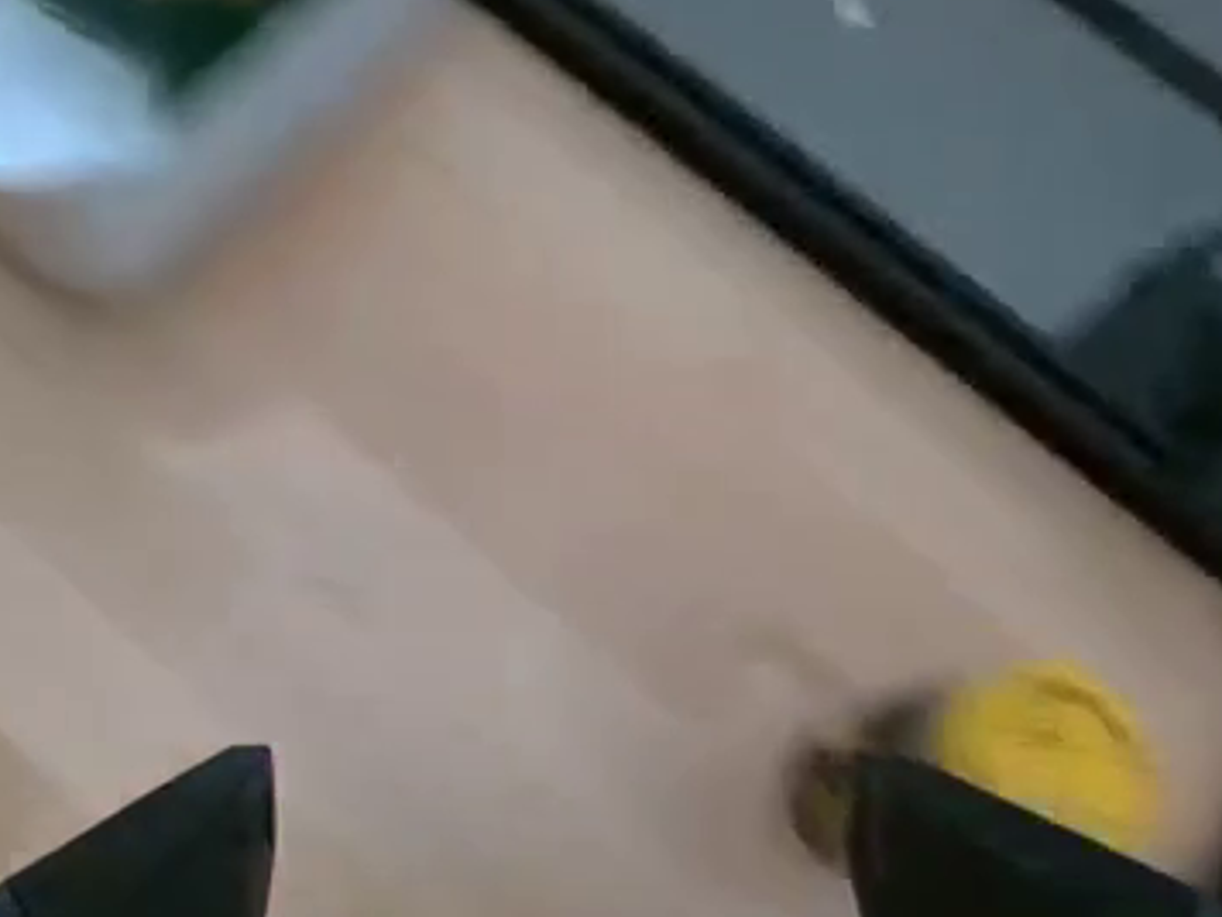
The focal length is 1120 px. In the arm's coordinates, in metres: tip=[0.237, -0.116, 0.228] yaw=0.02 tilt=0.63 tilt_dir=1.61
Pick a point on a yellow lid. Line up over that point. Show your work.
Yellow lid: at (1034, 733)
Spot straight below the gripper: (495, 864)
Error right in the image ≈ 0.121 m
Error up in the image ≈ 0.027 m
Image right, in the arm's axes = (cos(yaw), sin(yaw)) = (cos(0.02), sin(0.02)) = (1.000, 0.020)
Image up, in the arm's axes = (-sin(yaw), cos(yaw)) = (-0.020, 1.000)
Move = error right × image right + error up × image up = 0.121 × (1.000, 0.020) + 0.027 × (-0.020, 1.000) = (0.120, 0.029) m
Goal = tip + move = (0.237, -0.116) + (0.120, 0.029) = (0.357, -0.087) m
Distance to move = √(0.120² + 0.029²) = 0.123 m
Lined up already (within 0.02 m)? 0.123 ≥ 0.02, so no
